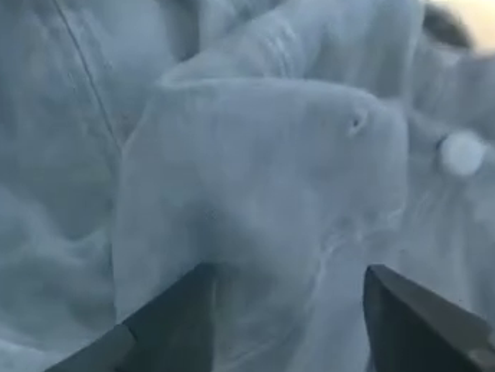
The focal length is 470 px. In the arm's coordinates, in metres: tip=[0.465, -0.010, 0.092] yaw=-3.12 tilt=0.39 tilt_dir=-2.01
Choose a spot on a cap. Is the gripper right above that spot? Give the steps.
Cap: at (461, 153)
Going straight down, the gripper lands at: (285, 282)
Error right in the picture ≈ 0.074 m
Error up in the picture ≈ 0.037 m
Picture right, in the arm's axes = (cos(yaw), sin(yaw)) = (cos(-3.12), sin(-3.12)) = (-1.000, -0.022)
Picture up, in the arm's axes = (-sin(yaw), cos(yaw)) = (0.022, -1.000)
Move = error right × picture right + error up × picture up = 0.074 × (-1.000, -0.022) + 0.037 × (0.022, -1.000) = (-0.073, -0.039) m
New position = tip + move = (0.465, -0.010) + (-0.073, -0.039) = (0.392, -0.049) m
Distance to move = √((-0.073)² + (-0.039)²) = 0.083 m
Lined up (within 0.02 m)? 0.083 ≥ 0.02, so no
